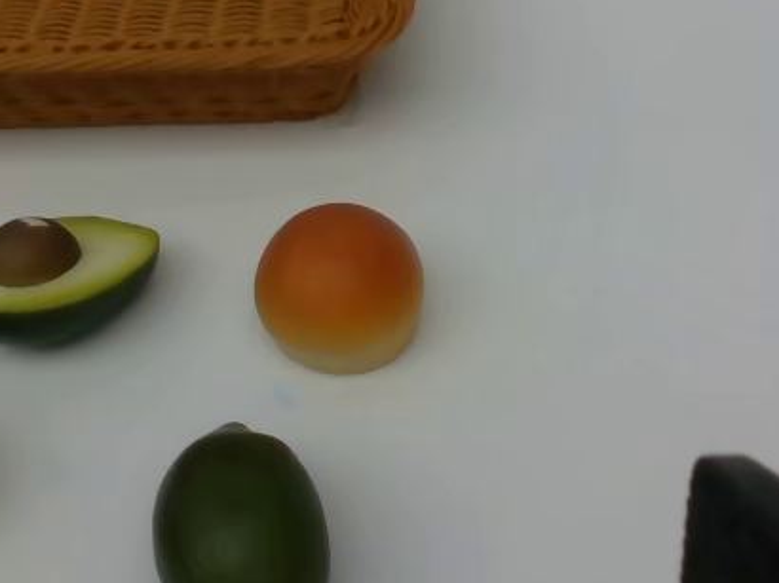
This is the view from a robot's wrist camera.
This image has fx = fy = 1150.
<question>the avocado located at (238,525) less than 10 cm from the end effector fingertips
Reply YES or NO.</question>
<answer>NO</answer>
